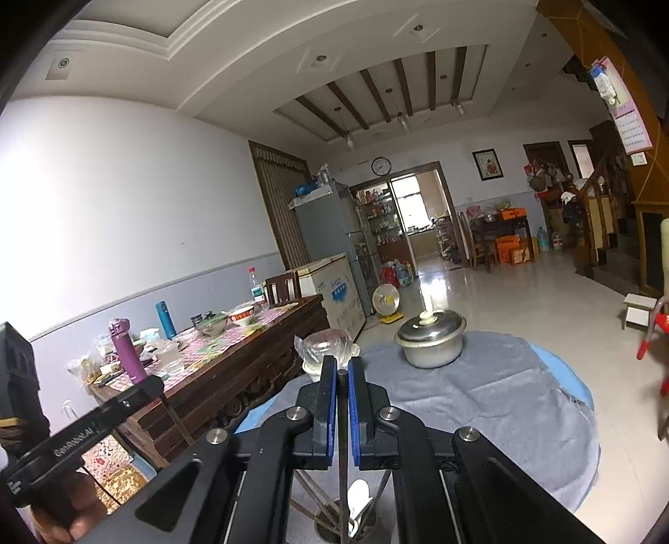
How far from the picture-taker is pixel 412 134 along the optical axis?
4.052m

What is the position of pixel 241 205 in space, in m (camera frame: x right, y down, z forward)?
(-1.000, -0.913, 2.379)

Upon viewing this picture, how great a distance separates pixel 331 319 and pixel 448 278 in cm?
260.2

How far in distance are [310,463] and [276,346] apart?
86.3 cm

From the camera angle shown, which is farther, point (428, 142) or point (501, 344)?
point (428, 142)

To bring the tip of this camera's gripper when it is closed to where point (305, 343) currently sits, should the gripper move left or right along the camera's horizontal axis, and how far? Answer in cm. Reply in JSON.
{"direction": "left", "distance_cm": 10.3}

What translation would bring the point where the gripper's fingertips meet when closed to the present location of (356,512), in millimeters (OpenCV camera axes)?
(21, 233, 105)

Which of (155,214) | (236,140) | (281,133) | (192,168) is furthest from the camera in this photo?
(281,133)

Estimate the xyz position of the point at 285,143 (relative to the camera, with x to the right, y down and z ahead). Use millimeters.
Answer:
(-794, -2246, 3272)

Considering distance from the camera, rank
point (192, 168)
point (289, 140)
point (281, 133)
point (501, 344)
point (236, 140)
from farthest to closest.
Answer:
1. point (289, 140)
2. point (281, 133)
3. point (236, 140)
4. point (192, 168)
5. point (501, 344)

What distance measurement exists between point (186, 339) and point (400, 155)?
4.725m

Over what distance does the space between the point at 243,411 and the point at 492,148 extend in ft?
17.459

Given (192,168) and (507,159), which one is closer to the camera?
(192,168)

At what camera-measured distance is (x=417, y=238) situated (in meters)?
5.061

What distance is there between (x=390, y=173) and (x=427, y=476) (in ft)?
16.728

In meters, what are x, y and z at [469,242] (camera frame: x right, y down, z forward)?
(2.397, -0.957, 4.218)

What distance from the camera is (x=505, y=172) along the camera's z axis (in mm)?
3666

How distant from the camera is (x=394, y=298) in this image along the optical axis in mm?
2899

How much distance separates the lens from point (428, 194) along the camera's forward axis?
4.569m

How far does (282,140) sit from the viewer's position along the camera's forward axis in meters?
3.155

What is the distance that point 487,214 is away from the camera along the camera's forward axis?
372.8 centimetres

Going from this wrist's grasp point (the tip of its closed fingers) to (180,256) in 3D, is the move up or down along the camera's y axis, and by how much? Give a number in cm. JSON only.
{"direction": "up", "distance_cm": 32.2}

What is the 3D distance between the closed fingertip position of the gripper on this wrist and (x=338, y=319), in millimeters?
2244

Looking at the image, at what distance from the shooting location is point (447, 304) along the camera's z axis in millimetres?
2860

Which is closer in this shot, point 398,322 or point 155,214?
point 155,214

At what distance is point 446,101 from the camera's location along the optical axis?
296.6 centimetres

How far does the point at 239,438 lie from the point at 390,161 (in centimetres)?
514.0
